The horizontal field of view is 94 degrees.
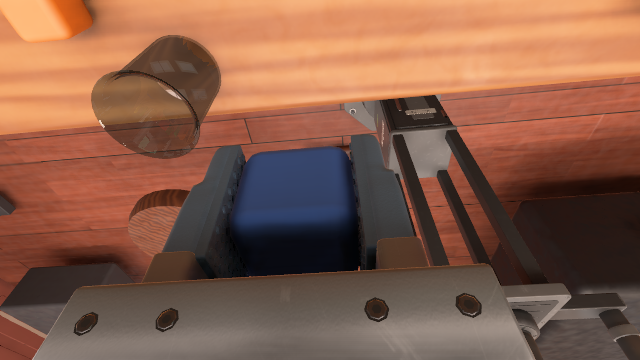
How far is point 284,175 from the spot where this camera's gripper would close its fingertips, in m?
0.027

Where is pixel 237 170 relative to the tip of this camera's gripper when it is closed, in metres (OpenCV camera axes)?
(-0.023, -0.001, -0.018)

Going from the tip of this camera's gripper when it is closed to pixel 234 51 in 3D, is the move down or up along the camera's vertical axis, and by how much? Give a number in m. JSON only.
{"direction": "up", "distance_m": 0.120}

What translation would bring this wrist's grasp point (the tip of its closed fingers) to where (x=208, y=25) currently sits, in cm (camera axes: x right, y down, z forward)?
(-9.2, -13.6, 13.8)

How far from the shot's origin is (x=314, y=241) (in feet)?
0.306

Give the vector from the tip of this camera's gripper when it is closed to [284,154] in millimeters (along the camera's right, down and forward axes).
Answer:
(-5, -7, -18)

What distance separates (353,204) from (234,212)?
0.126ft

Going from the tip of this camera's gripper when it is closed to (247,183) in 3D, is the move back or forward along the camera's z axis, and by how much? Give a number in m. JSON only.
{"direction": "back", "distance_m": 0.027}

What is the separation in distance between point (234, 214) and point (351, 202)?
0.038m

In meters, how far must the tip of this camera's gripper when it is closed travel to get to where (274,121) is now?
1.191

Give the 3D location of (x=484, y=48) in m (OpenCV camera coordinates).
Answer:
(0.156, -0.124, 0.284)

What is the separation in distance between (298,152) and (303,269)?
43mm

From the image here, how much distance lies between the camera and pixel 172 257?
8.0 centimetres

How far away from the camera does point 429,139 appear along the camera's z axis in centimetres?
78.9

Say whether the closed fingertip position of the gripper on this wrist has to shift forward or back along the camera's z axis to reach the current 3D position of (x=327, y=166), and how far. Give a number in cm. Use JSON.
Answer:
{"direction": "back", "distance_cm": 2.5}

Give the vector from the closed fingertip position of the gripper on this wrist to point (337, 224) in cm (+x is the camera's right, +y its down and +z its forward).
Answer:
(1.3, 1.6, -4.0)

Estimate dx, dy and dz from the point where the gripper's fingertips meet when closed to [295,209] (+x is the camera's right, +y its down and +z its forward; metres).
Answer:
(0.000, 0.011, -0.038)

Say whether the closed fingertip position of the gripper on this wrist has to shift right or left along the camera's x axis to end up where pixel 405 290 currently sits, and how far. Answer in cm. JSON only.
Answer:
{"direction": "right", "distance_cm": 2.6}

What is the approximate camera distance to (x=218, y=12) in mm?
262

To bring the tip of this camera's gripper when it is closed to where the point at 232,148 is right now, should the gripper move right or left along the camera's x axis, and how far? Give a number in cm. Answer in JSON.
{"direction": "left", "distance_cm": 2.6}
